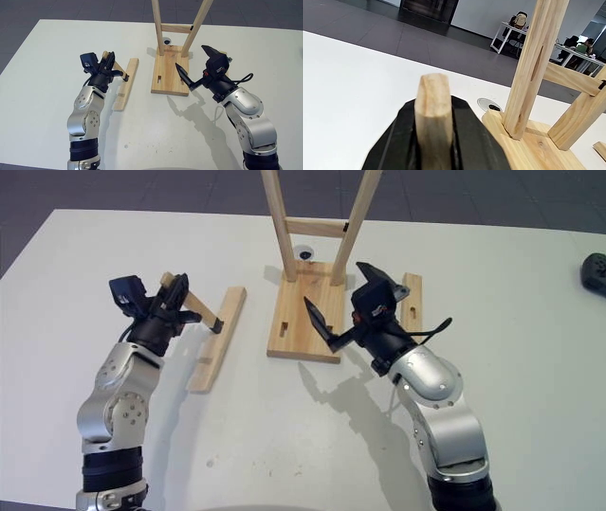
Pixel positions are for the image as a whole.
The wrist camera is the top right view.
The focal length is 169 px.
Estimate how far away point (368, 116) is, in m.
0.24
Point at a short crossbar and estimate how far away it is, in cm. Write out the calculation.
Location: (435, 125)
Endpoints: (420, 150), (450, 148)
Apparent size = √((450 − 420)² + (150 − 148)²) = 30 px
Actual size ≈ 1.1 cm
Distance = focal length × actual size ÷ apparent size = 169 × 1.1 ÷ 30 = 6.2 cm
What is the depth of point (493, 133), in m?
0.28
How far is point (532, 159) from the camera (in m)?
0.25
